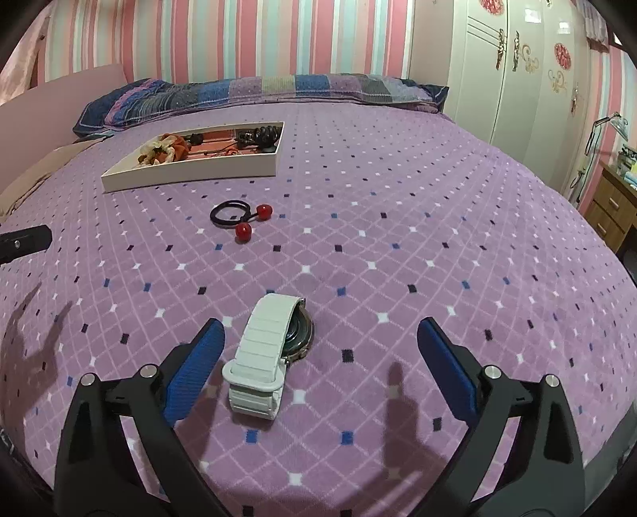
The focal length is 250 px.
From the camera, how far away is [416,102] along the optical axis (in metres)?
1.038

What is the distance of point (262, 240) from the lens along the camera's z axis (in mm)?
217

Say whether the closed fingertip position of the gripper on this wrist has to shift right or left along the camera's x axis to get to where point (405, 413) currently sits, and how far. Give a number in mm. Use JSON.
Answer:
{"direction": "right", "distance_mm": 47}

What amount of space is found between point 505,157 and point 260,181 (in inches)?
29.36

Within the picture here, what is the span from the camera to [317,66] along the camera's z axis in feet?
4.489

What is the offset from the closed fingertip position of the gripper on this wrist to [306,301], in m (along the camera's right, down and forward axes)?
(-0.009, -0.003, 0.038)

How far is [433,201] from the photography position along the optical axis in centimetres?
28.4

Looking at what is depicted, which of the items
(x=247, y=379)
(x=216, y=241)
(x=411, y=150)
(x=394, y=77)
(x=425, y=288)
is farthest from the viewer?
(x=394, y=77)

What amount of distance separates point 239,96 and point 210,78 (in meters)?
0.782

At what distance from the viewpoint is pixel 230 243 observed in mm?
212

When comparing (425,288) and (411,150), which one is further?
(411,150)

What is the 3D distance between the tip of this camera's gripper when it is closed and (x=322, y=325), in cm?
2.4

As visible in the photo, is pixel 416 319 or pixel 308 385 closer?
pixel 308 385

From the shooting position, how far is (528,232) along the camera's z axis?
0.247 metres

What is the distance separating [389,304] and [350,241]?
74 millimetres

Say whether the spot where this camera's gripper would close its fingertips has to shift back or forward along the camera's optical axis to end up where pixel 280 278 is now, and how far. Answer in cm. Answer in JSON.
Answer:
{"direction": "forward", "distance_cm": 5.4}

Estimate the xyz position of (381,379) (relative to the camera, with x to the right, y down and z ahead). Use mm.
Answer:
(36, 72, 124)

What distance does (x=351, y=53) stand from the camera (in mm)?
1302

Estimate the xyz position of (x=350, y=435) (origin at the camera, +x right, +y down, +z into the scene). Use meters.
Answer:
(0.017, 0.096, 0.103)

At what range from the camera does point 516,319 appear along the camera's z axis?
0.146 metres

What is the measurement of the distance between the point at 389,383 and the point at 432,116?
125.3 cm

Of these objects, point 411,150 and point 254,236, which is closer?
point 254,236

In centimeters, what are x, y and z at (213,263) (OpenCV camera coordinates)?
(-8.6, 0.9, 19.2)

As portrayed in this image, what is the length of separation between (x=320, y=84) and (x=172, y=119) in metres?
0.722

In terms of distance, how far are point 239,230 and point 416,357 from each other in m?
0.173

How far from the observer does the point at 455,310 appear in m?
0.158

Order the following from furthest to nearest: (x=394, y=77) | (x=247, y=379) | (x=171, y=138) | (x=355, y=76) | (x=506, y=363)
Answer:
(x=394, y=77), (x=355, y=76), (x=171, y=138), (x=506, y=363), (x=247, y=379)
